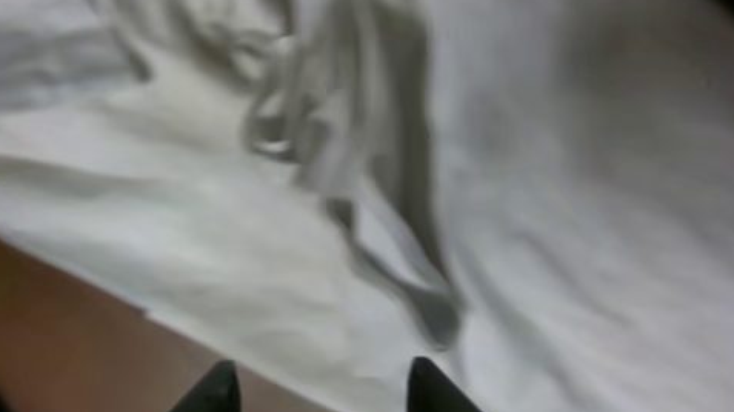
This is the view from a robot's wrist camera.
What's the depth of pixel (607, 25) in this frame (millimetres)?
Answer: 158 millimetres.
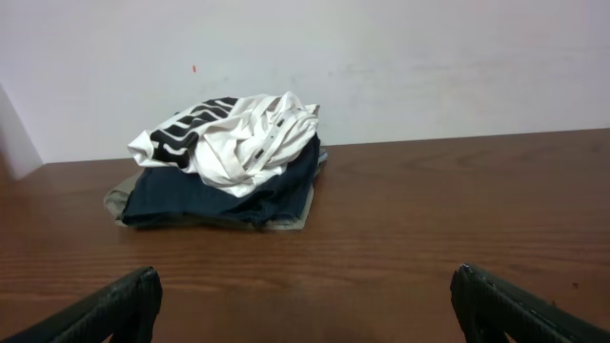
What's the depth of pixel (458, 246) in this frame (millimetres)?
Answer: 359 millimetres.
